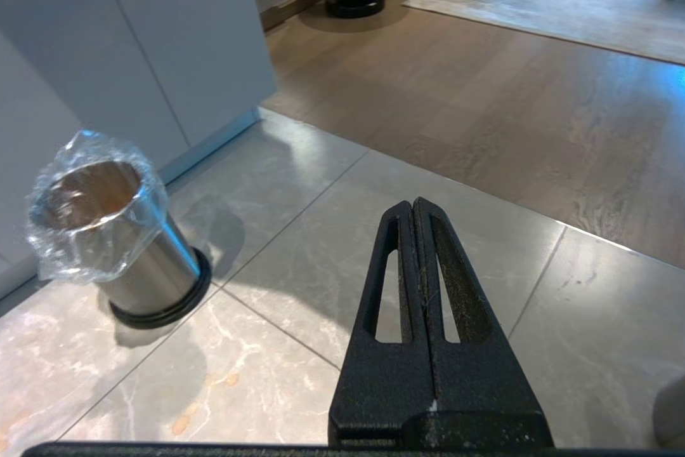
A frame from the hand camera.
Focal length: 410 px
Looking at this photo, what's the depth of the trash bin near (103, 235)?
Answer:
about 682 mm
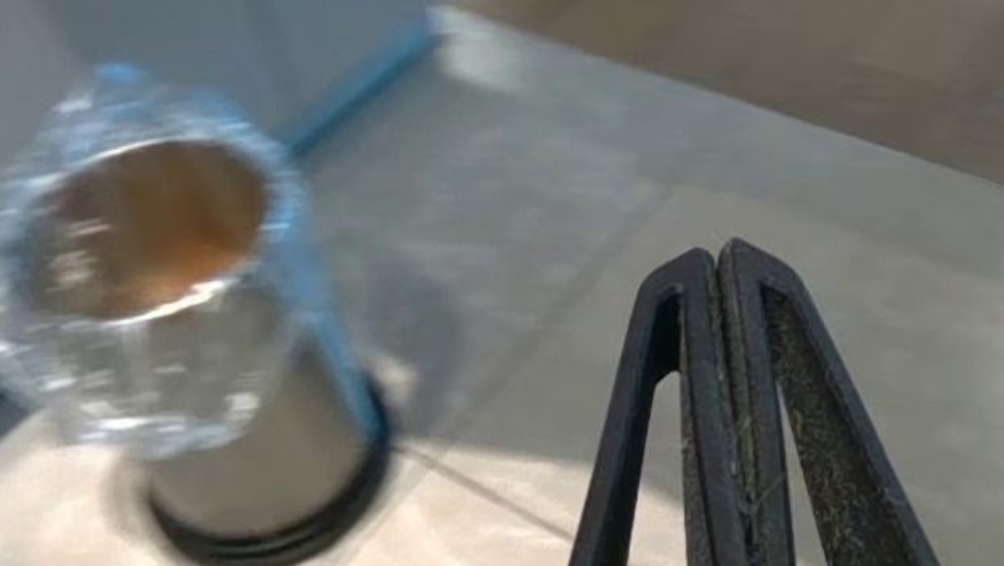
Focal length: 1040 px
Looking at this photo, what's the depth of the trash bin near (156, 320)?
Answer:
about 651 mm
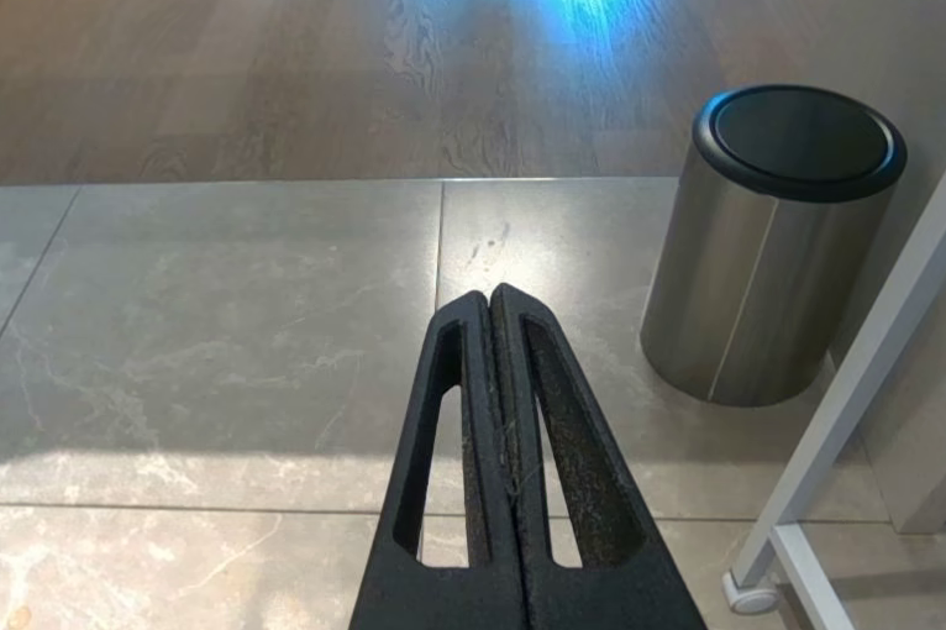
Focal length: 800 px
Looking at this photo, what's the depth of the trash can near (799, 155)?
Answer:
about 780 mm
